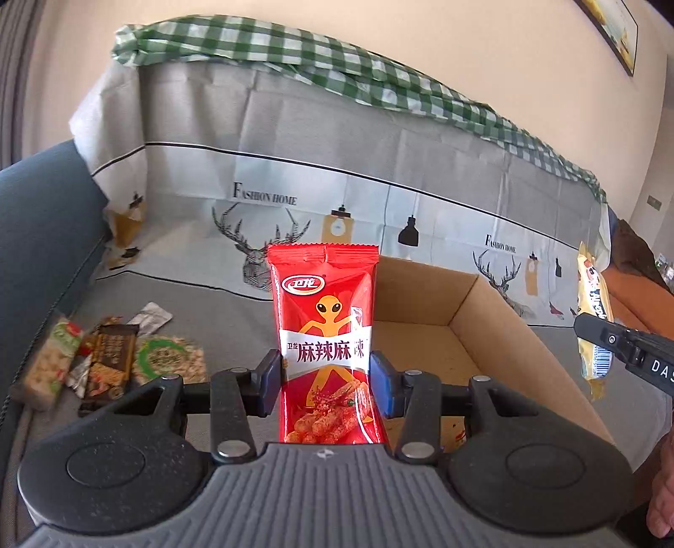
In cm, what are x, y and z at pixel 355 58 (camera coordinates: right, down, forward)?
(5.8, -44.7, 51.0)

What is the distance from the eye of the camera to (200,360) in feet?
0.989

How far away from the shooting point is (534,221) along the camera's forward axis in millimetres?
769

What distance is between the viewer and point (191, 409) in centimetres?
8.5

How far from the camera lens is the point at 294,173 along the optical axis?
566 mm

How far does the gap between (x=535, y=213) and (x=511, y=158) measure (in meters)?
0.192

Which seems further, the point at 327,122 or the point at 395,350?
the point at 327,122

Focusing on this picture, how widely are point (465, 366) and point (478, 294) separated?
11.1 centimetres

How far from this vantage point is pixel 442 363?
40.7 cm

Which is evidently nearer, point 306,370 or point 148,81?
point 306,370

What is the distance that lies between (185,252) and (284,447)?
1.567 ft

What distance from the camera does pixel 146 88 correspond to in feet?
1.335

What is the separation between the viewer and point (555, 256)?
826mm

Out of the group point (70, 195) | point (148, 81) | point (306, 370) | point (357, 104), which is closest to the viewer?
point (306, 370)

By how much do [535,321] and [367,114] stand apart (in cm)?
64.1

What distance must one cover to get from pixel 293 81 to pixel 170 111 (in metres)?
0.231

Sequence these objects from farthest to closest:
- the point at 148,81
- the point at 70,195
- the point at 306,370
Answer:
1. the point at 148,81
2. the point at 70,195
3. the point at 306,370

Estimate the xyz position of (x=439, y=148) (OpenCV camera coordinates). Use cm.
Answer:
(25.4, -30.2, 62.9)

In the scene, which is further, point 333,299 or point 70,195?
point 70,195

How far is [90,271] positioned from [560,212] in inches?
48.55

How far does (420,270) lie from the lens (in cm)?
41.3

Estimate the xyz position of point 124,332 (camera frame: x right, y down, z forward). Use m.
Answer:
(-0.217, 0.054, 0.281)

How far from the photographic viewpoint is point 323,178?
58.3 centimetres
